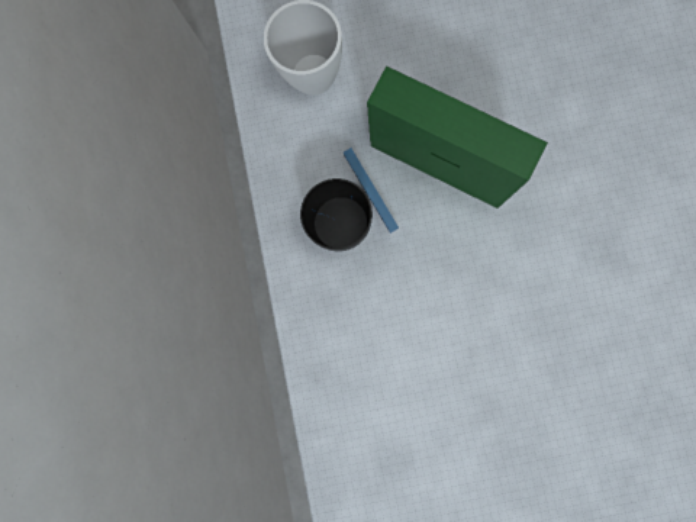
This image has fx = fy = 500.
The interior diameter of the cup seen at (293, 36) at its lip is 0.08 meters.
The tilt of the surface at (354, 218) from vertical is 90°.
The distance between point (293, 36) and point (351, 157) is 0.17 meters.
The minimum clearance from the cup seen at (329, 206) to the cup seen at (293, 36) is 0.12 meters.
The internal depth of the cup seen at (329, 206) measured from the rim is 0.06 meters.
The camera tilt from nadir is 7°.
